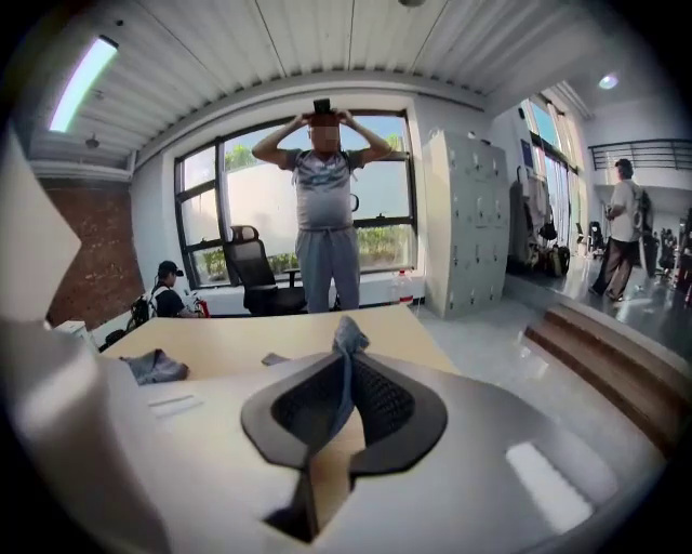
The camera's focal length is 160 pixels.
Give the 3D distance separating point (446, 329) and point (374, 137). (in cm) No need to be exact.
163 centimetres
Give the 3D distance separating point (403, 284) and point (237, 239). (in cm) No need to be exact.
165 centimetres
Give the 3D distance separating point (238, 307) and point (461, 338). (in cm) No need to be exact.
254 centimetres
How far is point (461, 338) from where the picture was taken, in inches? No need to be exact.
49 inches
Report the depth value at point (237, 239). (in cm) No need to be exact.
123 centimetres
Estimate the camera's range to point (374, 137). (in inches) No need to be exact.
30 inches
